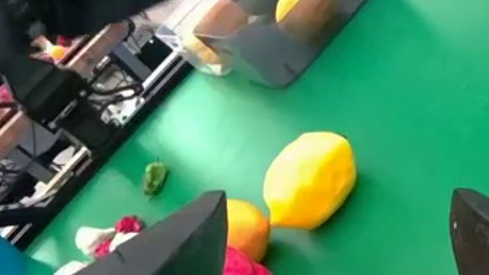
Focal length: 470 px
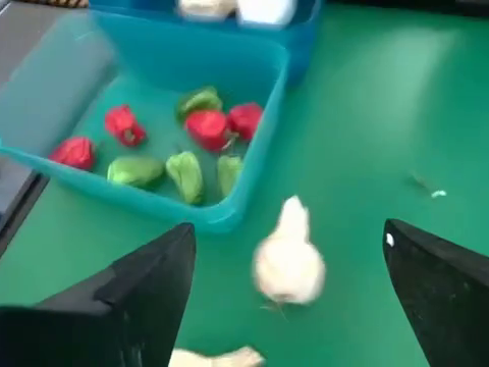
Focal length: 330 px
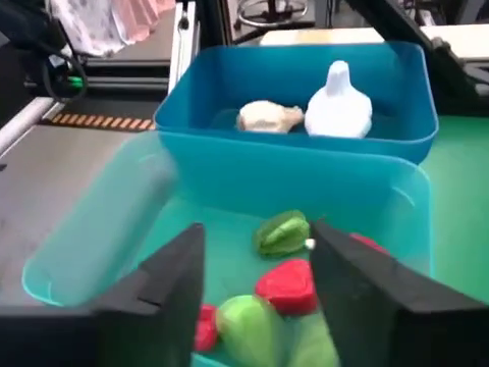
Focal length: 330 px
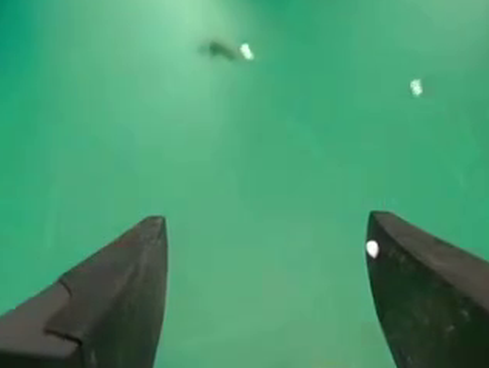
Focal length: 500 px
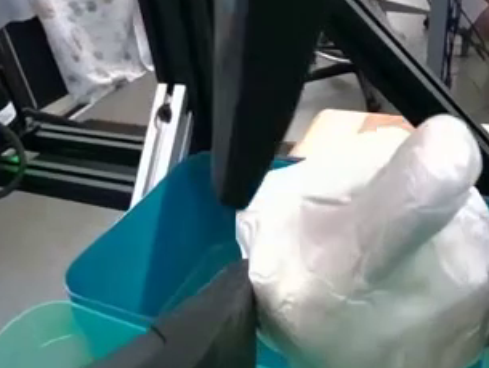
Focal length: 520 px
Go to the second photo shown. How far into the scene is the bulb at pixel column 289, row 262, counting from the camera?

approximately 20.4 centimeters

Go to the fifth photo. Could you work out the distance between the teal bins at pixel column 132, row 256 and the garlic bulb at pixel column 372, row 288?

approximately 20.4 centimeters

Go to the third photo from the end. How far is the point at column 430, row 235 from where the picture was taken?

approximately 15.0 centimeters

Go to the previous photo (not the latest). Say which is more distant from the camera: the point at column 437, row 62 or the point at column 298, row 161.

the point at column 437, row 62

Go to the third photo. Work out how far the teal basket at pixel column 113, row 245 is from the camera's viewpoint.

approximately 21.2 centimeters

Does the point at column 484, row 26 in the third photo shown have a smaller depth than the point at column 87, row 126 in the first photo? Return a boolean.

true

